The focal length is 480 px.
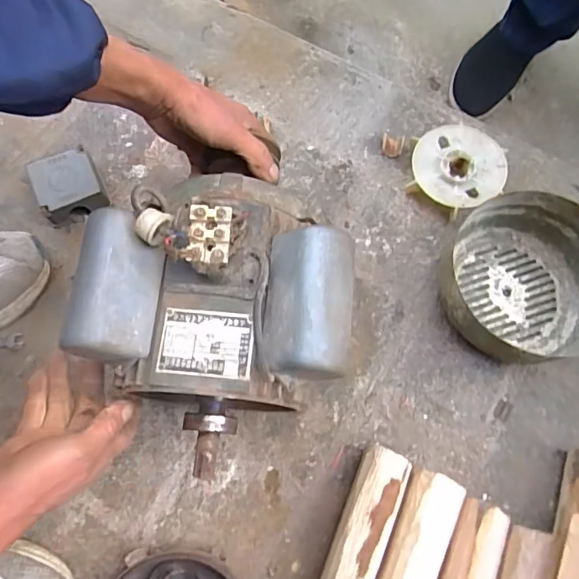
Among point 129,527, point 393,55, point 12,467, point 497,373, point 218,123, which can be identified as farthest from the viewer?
point 393,55

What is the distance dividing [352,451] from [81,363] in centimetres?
28.0

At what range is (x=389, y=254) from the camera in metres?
0.563

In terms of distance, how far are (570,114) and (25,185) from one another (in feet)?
2.891

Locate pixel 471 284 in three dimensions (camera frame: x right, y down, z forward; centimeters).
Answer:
(20.9, -0.5, 54.9)

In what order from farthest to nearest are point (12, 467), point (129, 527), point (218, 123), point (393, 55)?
1. point (393, 55)
2. point (129, 527)
3. point (218, 123)
4. point (12, 467)

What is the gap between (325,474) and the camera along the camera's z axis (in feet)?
1.615

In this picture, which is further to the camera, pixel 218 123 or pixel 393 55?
pixel 393 55

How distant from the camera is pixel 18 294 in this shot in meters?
0.506

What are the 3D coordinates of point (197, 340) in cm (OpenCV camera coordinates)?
(-6.9, 3.8, 35.9)

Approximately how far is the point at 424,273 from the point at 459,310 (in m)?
0.088

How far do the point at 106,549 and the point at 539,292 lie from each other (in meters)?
0.539

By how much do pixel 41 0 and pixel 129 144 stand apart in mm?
265

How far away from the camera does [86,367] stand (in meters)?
0.428

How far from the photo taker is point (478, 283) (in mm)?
550

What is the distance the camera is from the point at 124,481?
48.8 cm

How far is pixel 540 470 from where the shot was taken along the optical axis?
0.497 metres

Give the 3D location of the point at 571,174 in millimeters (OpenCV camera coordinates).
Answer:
(349, -143, 592)

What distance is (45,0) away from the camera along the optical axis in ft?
1.122

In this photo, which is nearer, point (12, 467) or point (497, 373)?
point (12, 467)

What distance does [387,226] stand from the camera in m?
0.573

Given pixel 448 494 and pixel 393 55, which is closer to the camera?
pixel 448 494

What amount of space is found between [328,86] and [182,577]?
59.9cm
